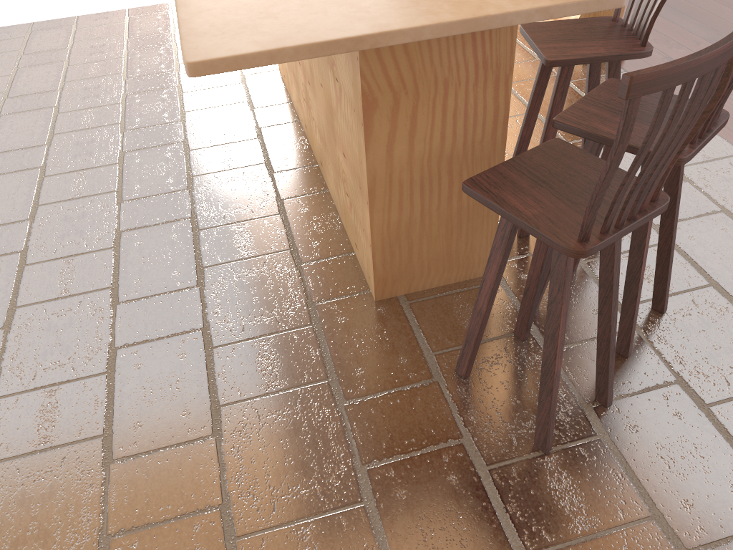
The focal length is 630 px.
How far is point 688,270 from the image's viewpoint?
2718mm

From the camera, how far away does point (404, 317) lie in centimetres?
260

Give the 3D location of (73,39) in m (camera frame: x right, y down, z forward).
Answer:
(-2.42, -1.95, 5.24)

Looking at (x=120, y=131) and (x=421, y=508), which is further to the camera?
(x=120, y=131)

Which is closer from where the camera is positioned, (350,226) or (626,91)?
(626,91)

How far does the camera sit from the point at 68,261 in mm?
3012

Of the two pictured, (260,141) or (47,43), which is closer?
(260,141)

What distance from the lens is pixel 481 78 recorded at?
2151 mm

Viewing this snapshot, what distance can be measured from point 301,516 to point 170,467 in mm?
495

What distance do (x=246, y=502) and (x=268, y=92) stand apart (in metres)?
2.99

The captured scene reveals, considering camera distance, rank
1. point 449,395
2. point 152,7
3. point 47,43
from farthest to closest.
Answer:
1. point 152,7
2. point 47,43
3. point 449,395

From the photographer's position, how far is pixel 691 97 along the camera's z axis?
4.40ft

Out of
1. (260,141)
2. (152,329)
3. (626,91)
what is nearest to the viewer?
(626,91)

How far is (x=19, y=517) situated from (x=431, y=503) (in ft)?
4.31

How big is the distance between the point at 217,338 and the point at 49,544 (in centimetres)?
92

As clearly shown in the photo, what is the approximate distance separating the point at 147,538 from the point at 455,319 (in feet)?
4.48

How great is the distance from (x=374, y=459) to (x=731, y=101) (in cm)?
321

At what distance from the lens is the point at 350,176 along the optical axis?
103 inches

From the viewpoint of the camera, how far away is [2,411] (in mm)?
2355

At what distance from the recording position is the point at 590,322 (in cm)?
252

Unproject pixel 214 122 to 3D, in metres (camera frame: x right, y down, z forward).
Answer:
(-0.96, -0.96, 3.99)

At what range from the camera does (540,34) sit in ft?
8.39

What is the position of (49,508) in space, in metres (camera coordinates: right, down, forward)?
(-1.02, 0.75, 2.05)
